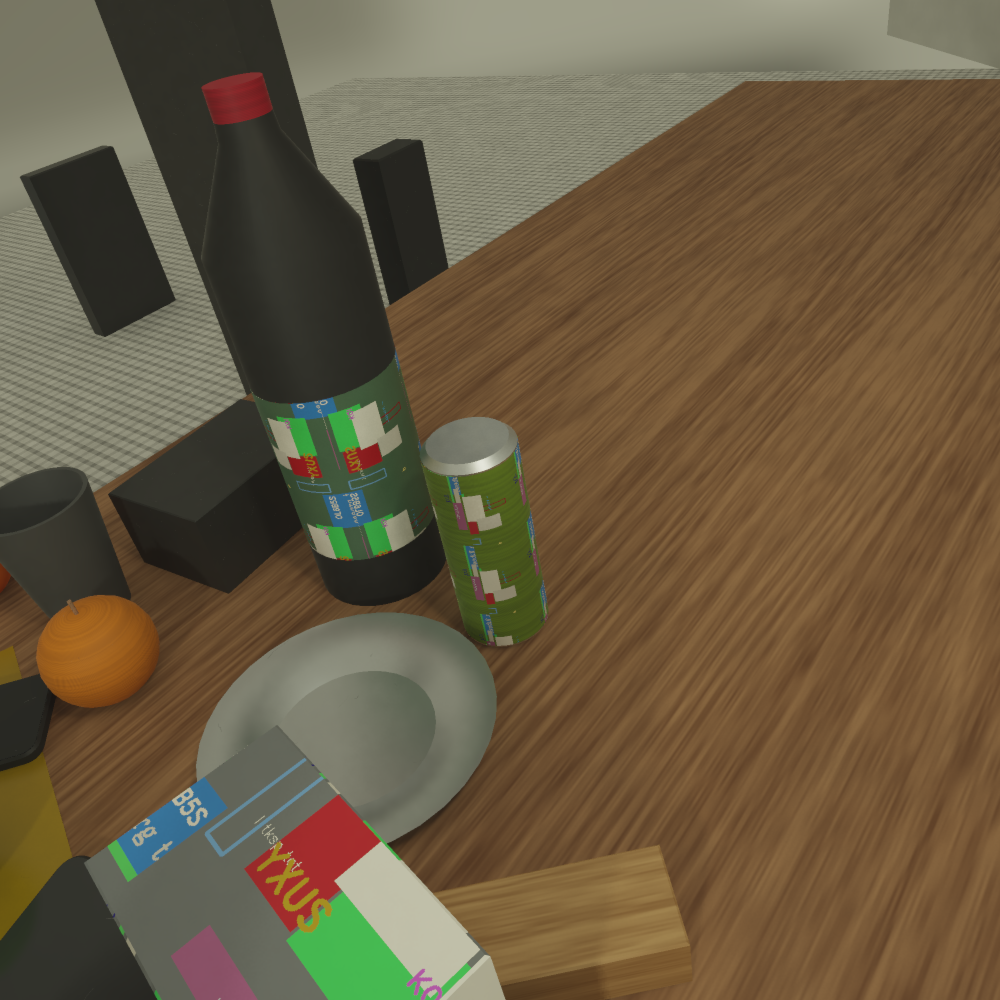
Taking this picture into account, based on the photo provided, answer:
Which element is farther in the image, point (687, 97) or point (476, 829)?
point (687, 97)

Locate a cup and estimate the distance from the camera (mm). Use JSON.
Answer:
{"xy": [59, 542], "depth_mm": 553}

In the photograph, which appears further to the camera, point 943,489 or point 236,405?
point 236,405

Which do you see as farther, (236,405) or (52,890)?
(236,405)

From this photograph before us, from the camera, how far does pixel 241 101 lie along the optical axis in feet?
1.378

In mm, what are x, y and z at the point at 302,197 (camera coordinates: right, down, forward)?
(-99, -151, 440)

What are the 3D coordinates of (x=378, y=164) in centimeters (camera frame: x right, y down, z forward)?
(-28.4, -78.5, 205.9)

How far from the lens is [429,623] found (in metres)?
0.529

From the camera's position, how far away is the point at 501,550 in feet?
1.572

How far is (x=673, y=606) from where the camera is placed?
53.1 centimetres

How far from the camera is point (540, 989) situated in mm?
347

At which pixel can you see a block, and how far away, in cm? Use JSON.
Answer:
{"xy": [579, 928], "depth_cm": 35.3}

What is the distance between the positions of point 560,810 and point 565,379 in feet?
1.403

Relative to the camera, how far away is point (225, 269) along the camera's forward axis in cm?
44.5

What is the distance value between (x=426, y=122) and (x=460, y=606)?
4.626m

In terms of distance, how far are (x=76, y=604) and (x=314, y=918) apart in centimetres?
37.0

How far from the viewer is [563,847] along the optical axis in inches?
16.40

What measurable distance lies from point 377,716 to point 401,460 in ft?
0.492

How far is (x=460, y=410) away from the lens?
0.759m
